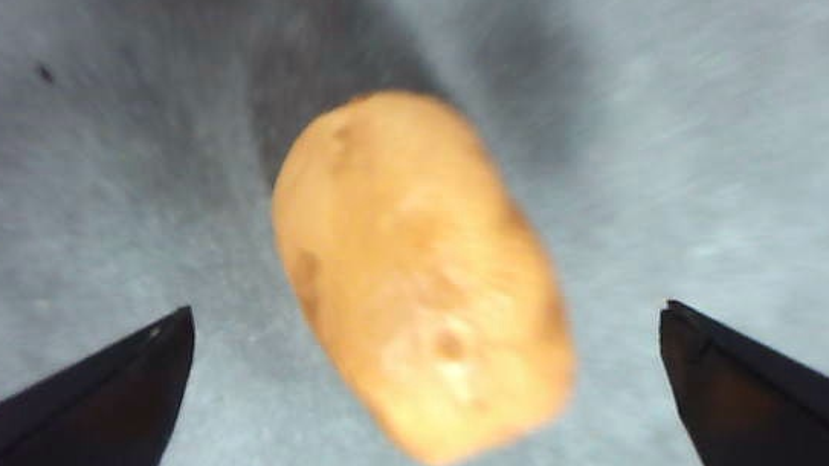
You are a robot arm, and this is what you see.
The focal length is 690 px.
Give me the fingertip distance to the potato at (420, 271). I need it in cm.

around 1.3 centimetres

